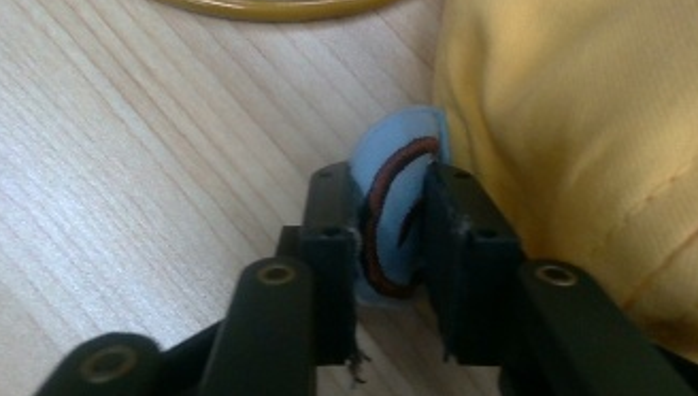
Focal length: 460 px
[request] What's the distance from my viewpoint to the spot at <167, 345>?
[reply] 10.4 cm
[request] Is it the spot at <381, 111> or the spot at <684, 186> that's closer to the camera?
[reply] the spot at <684, 186>
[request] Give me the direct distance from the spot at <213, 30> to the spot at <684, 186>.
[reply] 10.2 cm
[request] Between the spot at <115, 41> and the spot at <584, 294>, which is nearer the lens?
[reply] the spot at <584, 294>
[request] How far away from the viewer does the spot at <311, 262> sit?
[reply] 7.2 cm
